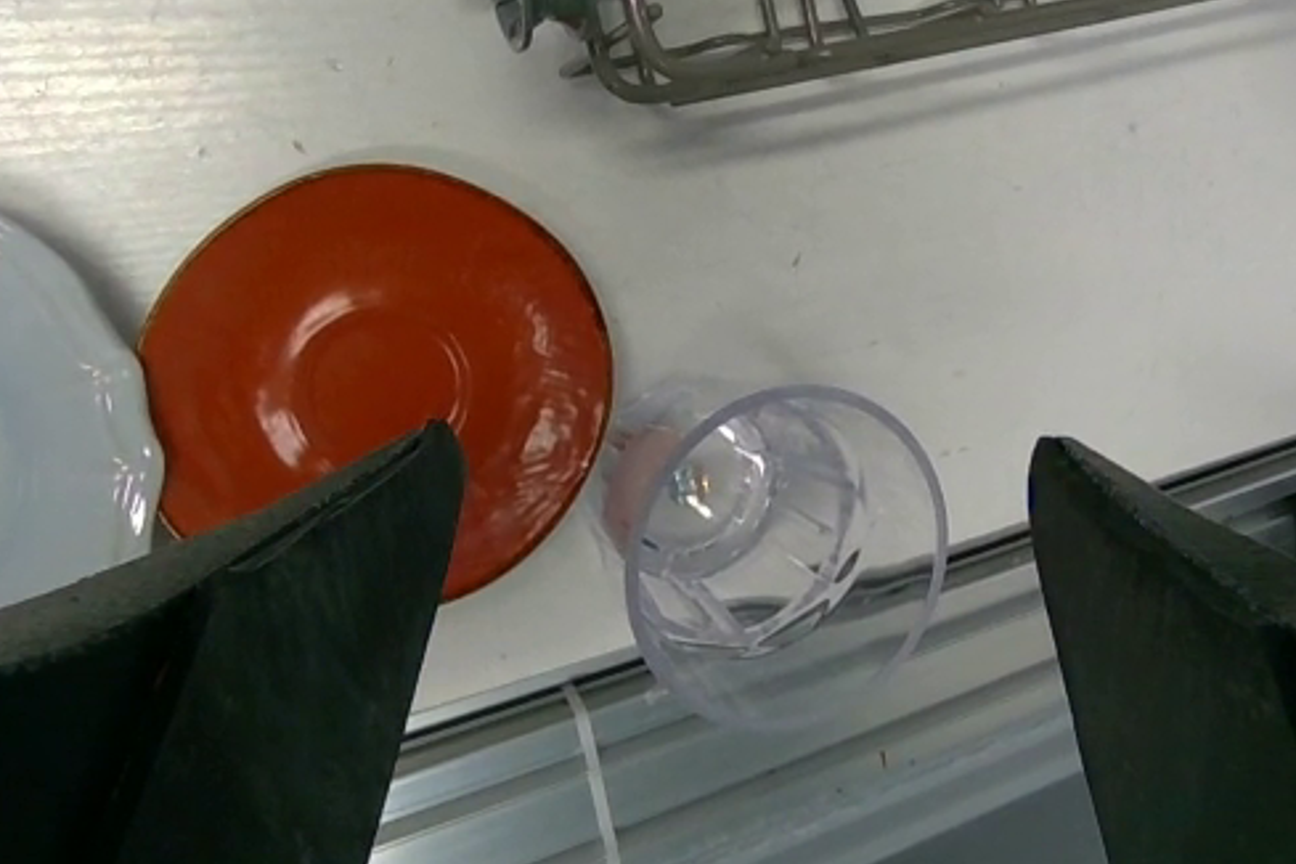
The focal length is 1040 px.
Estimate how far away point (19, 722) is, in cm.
6.5
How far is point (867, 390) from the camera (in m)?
0.353
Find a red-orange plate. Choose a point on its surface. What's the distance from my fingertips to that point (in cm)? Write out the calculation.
Where the fingertips would meet: at (741, 453), depth ≈ 14.9 cm
Red-orange plate: at (377, 298), depth ≈ 27.6 cm
Forward = object depth - fingertip depth = 27.6 - 14.9 = 12.7 cm
Right of the fingertips ≈ -10.2 cm
Down from the fingertips ≈ -2.6 cm
Total distance = √(forward² + right² + down²) = √(12.7² + (-10.2)² + (-2.6)²) = 16.5 cm
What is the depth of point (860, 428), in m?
0.352
